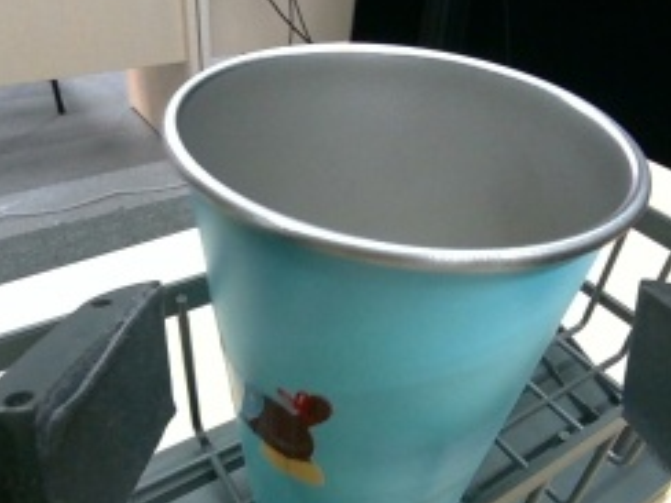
Operator: How far off is the surface at (342, 366) from whoever took this picture, in cm?
Robot: 9.9 cm
Operator: Depth reading at the cup near (389, 353), in cm?
Robot: 9.5 cm
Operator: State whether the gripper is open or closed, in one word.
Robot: Open
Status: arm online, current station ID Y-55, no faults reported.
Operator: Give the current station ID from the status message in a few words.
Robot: Station Y-55
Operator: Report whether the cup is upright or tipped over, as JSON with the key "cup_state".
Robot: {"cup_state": "upright"}
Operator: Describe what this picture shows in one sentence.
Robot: A light blue metal cup with a silver rim and a small cartoon figure on its side sits in a dark wire rack, with two dark gripper fingers on either side of it.
Operator: How much farther than the surface at (202, 443) is the surface at (130, 202) from the camera, in cm?
Robot: 136.8 cm
